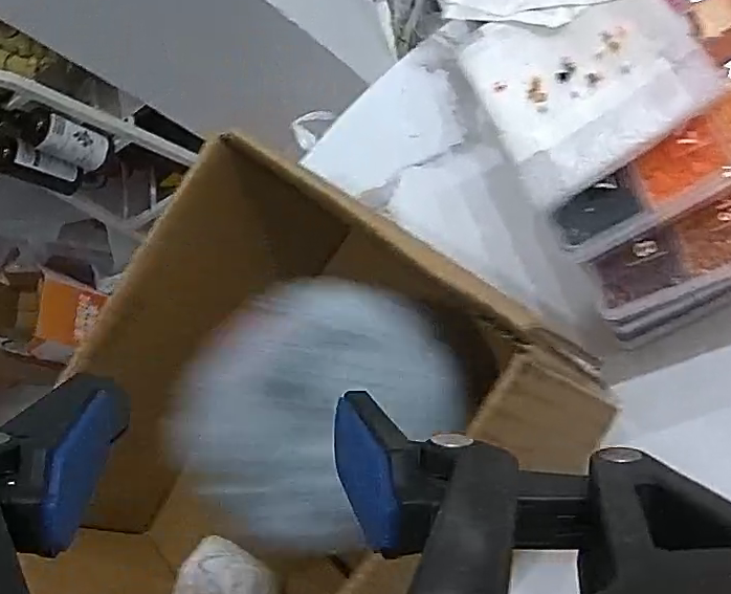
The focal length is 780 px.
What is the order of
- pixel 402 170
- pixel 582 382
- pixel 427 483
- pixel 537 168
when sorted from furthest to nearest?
pixel 402 170, pixel 537 168, pixel 582 382, pixel 427 483

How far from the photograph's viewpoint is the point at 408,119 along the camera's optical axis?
0.375 m

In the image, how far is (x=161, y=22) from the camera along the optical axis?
910 mm

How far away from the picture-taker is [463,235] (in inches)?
13.43

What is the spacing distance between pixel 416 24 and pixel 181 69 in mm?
364

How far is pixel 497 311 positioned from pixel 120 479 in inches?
8.58

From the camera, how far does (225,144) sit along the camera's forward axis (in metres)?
0.289

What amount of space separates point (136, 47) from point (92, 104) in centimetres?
13.1

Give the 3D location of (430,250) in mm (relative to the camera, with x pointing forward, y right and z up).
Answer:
(230, 19, 13)

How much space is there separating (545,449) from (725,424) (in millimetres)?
81

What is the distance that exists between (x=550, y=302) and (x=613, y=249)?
0.209 feet

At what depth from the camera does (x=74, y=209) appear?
1290 millimetres

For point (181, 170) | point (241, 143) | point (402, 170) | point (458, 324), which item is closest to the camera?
point (241, 143)

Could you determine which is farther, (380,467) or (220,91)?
(220,91)

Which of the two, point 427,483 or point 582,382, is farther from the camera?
point 582,382

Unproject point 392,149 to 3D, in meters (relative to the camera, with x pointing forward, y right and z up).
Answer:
(0.376, 0.014, 0.071)

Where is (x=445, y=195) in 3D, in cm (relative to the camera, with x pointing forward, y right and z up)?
(35.2, 3.7, 4.5)

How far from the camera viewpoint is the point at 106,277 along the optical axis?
1398mm

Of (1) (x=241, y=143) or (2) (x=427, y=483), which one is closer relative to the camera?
(2) (x=427, y=483)

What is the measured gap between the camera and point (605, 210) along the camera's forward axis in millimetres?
243

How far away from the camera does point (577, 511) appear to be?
95mm

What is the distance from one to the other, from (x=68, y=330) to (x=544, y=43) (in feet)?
3.949

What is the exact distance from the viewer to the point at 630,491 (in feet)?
0.283
